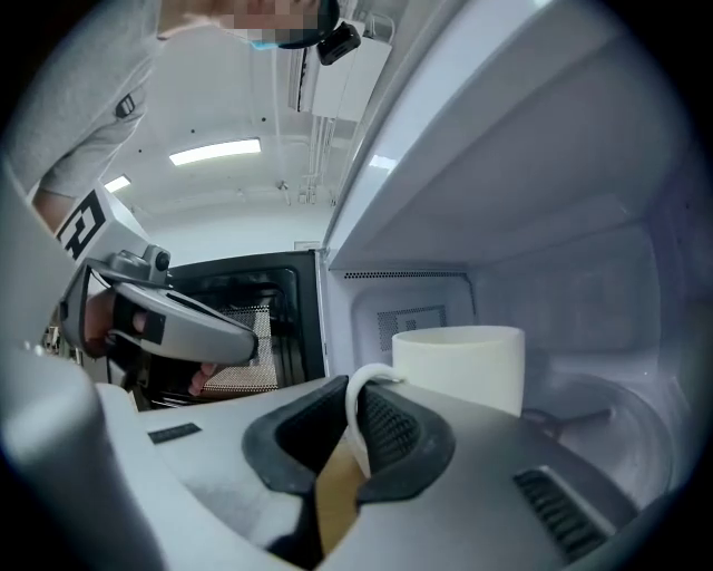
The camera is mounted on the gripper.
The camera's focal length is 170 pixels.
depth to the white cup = 71 mm
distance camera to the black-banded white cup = not in this picture
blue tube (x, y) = no blue tube visible
